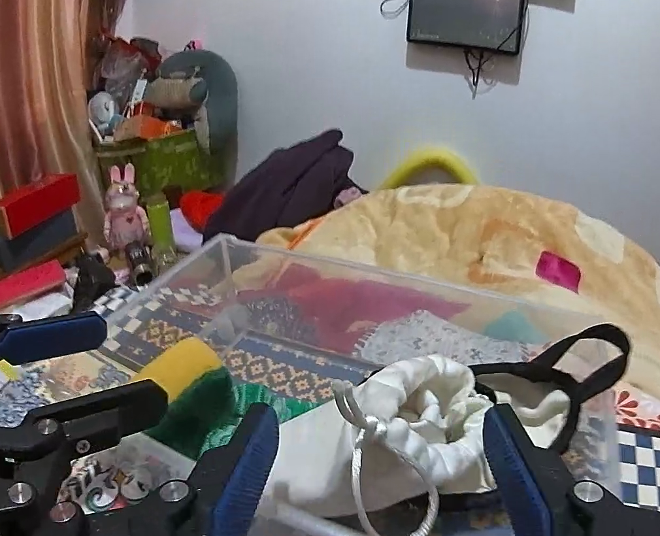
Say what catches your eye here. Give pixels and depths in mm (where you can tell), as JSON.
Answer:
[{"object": "black strap", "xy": [605, 364], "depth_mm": 150}, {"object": "white drawstring pouch", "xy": [423, 429]}, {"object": "yellow roll", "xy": [183, 363], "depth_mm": 184}, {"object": "green knitted cloth", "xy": [207, 403], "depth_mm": 188}]

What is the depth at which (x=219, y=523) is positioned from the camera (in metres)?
0.07

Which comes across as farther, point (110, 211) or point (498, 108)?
point (498, 108)

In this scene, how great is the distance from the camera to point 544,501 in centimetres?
6.3

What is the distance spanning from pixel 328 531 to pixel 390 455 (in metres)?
0.03

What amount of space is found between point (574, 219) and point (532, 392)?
64.5 centimetres

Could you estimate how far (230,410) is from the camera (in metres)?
0.20

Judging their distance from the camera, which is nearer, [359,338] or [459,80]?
[359,338]

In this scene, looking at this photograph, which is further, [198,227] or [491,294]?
[198,227]

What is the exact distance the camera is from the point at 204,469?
0.08 metres

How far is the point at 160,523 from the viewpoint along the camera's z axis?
6.1cm

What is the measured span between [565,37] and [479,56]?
333 millimetres

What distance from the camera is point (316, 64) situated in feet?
4.98

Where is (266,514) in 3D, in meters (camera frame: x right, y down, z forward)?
(-0.023, 0.078, 0.113)

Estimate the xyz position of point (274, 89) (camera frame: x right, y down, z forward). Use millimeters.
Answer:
(-254, -780, 1636)

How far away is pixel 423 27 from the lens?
122.4cm

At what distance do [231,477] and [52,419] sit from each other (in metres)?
0.07

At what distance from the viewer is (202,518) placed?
6.6cm
